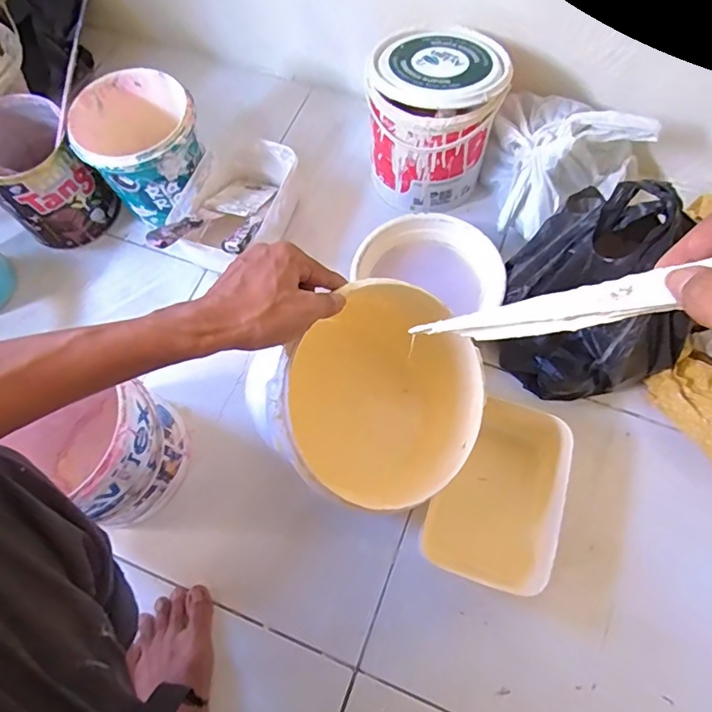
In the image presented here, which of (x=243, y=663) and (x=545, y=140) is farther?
(x=545, y=140)

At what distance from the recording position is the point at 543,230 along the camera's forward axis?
616 millimetres

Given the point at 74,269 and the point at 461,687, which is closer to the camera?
the point at 461,687

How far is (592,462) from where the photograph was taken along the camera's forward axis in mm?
627

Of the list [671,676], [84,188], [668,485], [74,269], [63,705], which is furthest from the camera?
[74,269]

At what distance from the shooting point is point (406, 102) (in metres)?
0.62

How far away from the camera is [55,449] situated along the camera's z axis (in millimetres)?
651

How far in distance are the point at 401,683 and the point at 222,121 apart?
37.34 inches

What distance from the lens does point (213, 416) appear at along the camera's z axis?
68.4cm

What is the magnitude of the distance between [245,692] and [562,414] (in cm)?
50.8

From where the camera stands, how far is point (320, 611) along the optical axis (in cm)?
58.7

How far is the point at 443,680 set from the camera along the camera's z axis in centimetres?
55.5

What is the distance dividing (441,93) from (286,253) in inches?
13.88

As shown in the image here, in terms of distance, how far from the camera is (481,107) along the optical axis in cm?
61.8

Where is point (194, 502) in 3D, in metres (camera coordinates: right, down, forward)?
(-0.209, 0.190, 0.647)

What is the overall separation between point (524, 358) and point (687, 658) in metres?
0.37

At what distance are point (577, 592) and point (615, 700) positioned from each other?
0.355 ft

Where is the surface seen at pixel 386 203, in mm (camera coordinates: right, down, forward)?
(48, -241, 791)

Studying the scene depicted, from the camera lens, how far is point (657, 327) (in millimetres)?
579

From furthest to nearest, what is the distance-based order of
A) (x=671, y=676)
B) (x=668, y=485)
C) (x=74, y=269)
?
(x=74, y=269) > (x=668, y=485) > (x=671, y=676)

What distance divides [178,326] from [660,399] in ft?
1.93

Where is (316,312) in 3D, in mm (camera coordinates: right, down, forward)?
(-30, -34, 383)
